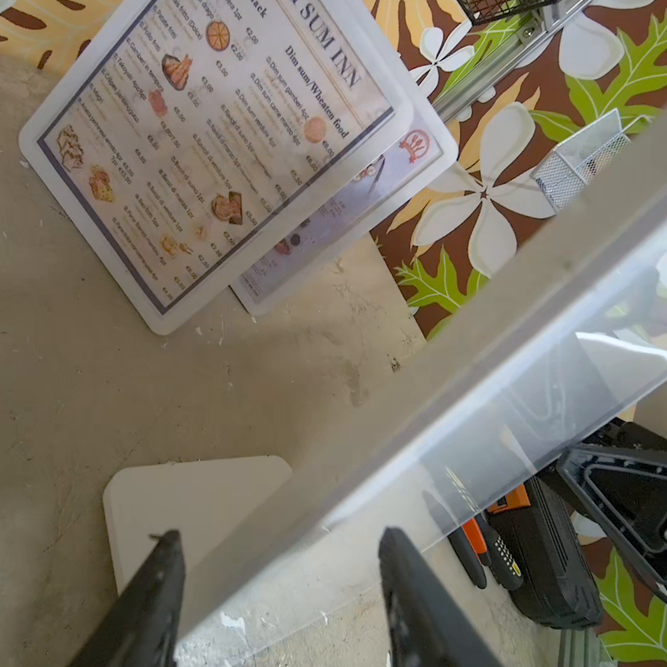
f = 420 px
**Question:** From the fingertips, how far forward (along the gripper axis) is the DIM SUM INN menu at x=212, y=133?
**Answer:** Approx. 22.2 cm.

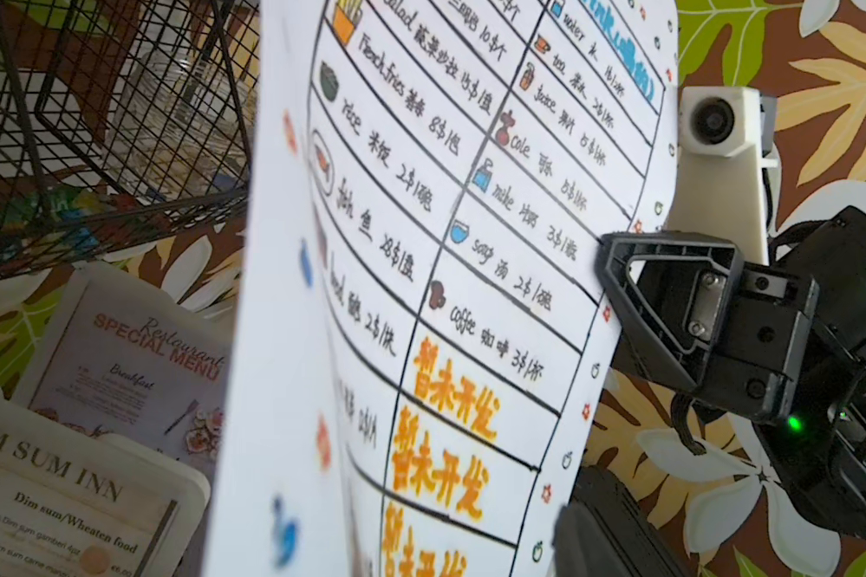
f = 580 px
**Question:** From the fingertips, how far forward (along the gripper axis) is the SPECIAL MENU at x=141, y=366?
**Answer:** Approx. 22.7 cm.

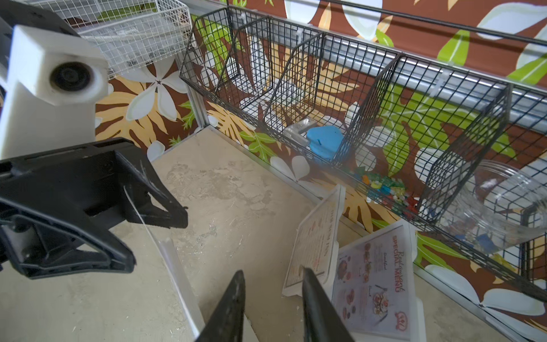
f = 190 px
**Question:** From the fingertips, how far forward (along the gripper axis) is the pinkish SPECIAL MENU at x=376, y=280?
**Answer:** Approx. 14.8 cm.

